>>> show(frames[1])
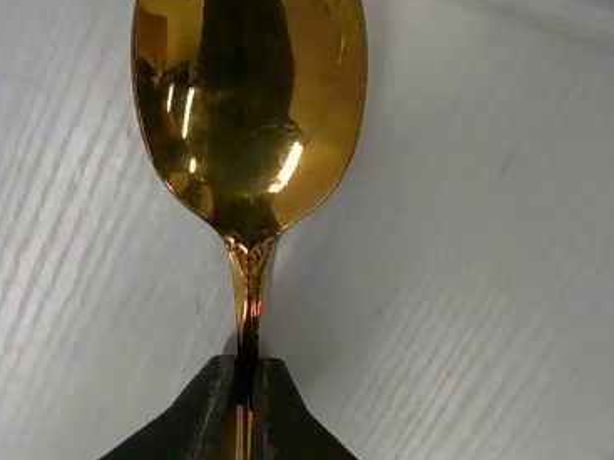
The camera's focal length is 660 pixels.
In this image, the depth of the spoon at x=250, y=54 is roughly 11.5 centimetres.
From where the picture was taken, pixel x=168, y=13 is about 11.5 centimetres away.
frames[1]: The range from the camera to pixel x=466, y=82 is 12.8 centimetres.
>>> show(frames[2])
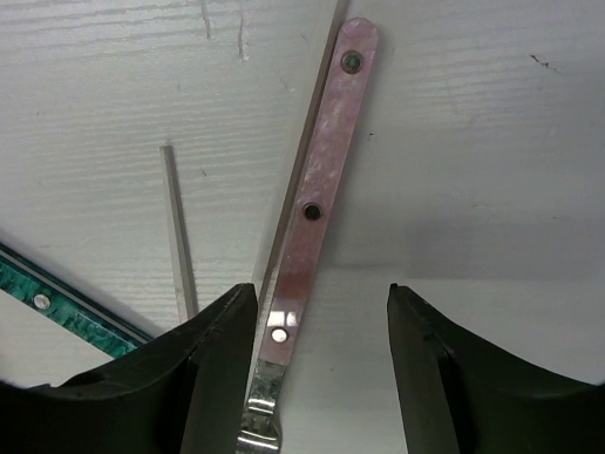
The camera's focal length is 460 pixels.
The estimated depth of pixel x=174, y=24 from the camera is 14.0 centimetres.
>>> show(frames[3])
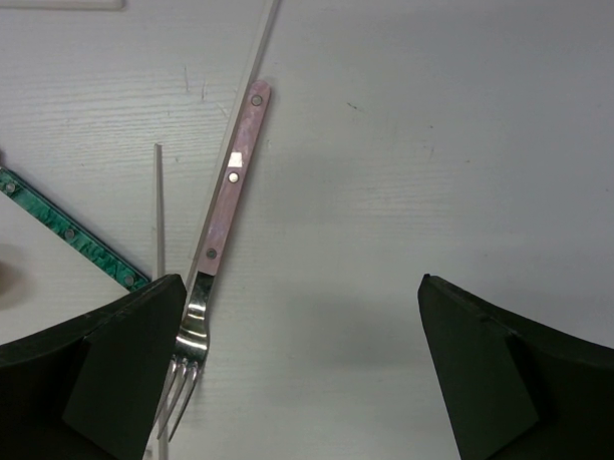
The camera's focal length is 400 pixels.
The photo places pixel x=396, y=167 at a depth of 23.2 centimetres.
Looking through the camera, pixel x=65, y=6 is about 23.1 centimetres away.
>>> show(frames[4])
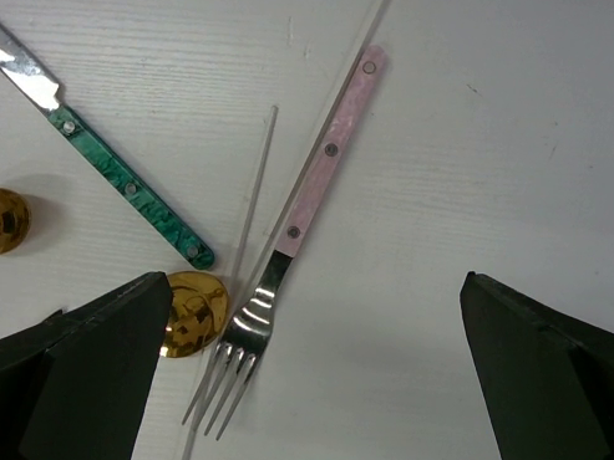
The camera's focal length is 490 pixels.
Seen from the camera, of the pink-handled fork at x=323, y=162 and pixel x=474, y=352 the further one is the pink-handled fork at x=323, y=162.
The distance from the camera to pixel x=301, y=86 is 25.5 centimetres.
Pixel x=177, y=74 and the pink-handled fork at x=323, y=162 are 9.0 centimetres apart.
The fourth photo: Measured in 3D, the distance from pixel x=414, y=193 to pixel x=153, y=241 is 14.1 centimetres.
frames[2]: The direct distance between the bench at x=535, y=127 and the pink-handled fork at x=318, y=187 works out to 6.9 centimetres.
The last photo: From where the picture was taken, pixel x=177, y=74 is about 25.7 centimetres away.
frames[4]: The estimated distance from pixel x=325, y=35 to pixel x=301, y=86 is 2.9 centimetres.
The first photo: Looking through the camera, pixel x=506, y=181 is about 13.2 centimetres away.
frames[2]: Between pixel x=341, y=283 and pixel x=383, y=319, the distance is 2.1 centimetres.
